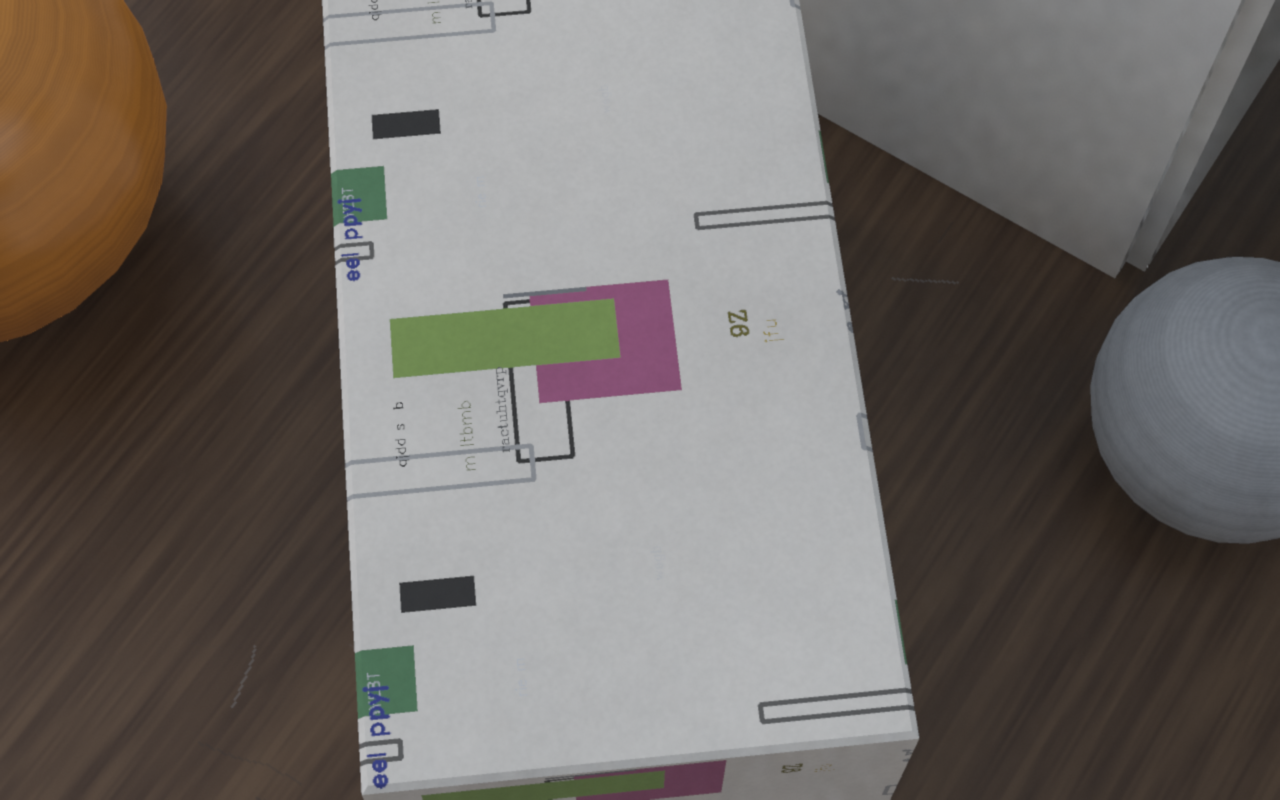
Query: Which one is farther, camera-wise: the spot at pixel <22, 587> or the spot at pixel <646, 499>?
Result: The spot at pixel <22, 587>.
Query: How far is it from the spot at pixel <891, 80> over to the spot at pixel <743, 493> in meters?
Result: Approximately 0.108 m.
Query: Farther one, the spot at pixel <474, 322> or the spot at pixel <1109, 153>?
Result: The spot at pixel <1109, 153>.
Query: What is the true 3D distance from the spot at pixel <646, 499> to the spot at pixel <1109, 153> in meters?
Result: Approximately 0.108 m.
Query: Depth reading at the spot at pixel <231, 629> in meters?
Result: Approximately 0.320 m.
